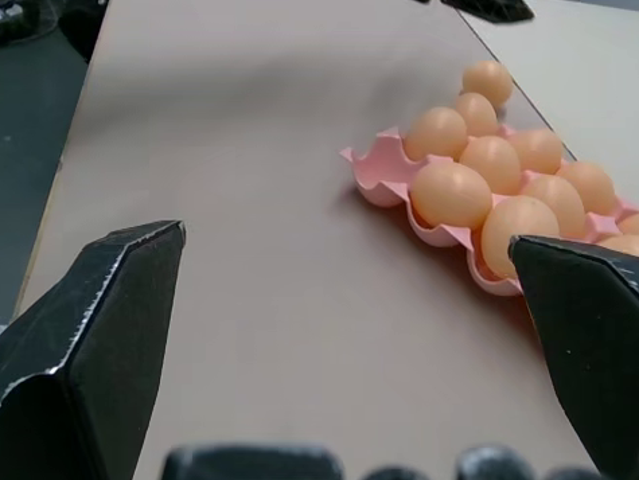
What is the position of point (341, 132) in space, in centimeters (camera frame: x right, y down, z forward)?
(1.6, -8.1, 39.4)

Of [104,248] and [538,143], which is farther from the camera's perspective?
[538,143]

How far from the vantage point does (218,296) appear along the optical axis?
0.27m

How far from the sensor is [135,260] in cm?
7.6

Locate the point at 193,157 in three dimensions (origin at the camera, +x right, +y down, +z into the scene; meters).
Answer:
(-0.081, -0.053, 0.339)

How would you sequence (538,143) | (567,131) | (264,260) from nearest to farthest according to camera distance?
1. (264,260)
2. (538,143)
3. (567,131)

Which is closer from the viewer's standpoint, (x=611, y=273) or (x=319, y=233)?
(x=611, y=273)

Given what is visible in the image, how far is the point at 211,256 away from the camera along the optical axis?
28.5 centimetres

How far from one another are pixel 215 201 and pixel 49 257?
9.5 cm

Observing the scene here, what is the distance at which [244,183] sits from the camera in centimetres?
33.1

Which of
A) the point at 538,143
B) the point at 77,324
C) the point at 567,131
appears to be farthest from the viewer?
the point at 567,131

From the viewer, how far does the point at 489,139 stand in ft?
1.10

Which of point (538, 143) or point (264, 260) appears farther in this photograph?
point (538, 143)

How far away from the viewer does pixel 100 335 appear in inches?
2.49

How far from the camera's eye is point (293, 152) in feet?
1.20

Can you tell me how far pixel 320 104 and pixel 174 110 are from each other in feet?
0.38

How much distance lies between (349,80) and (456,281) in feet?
0.73

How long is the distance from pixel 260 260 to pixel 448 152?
0.477 feet

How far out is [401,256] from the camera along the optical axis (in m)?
0.32

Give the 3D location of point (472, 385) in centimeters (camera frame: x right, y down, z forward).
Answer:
(7.5, 7.0, 26.3)

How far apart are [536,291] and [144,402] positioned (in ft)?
0.22

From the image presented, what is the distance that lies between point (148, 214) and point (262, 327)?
97 millimetres

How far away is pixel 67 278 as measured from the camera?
70mm
